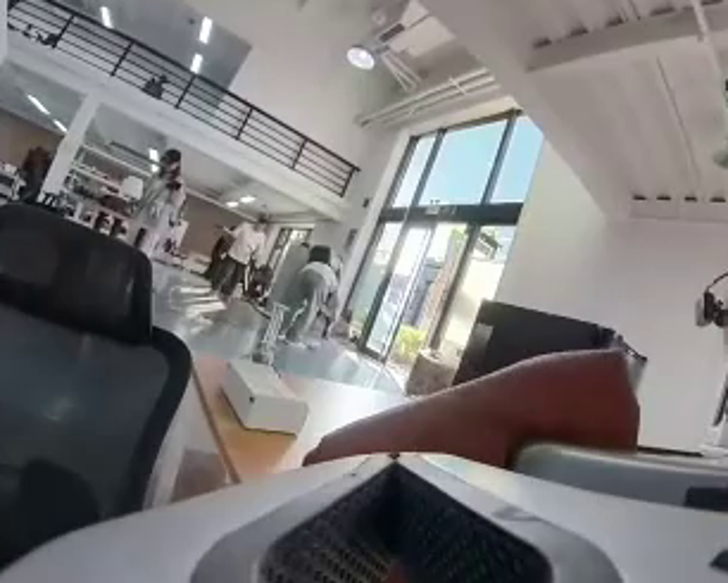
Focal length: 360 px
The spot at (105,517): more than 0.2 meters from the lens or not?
yep
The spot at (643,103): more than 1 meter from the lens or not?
yep
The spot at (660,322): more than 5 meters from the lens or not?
nope
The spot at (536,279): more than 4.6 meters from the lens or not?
nope
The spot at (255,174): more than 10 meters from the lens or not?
nope
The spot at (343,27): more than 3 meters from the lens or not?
yep
